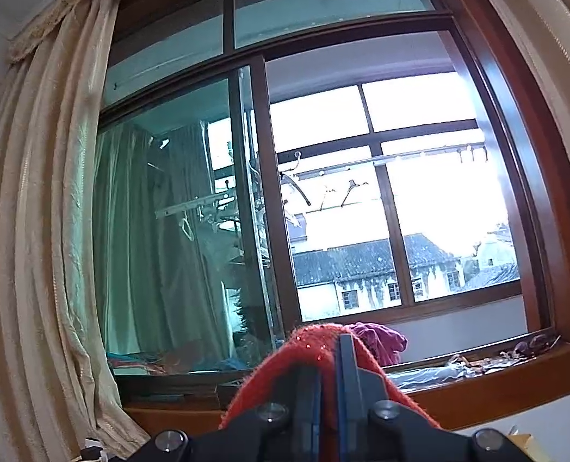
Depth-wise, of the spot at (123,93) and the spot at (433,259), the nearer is the spot at (123,93).
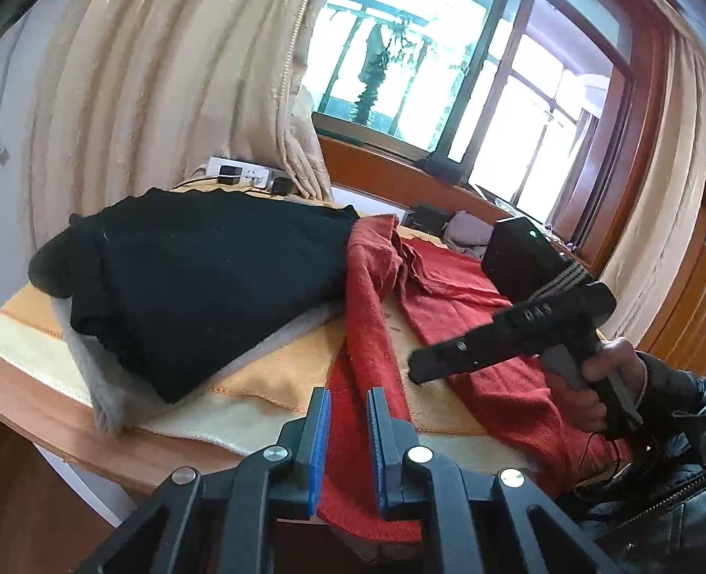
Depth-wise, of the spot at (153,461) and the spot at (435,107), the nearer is the spot at (153,461).
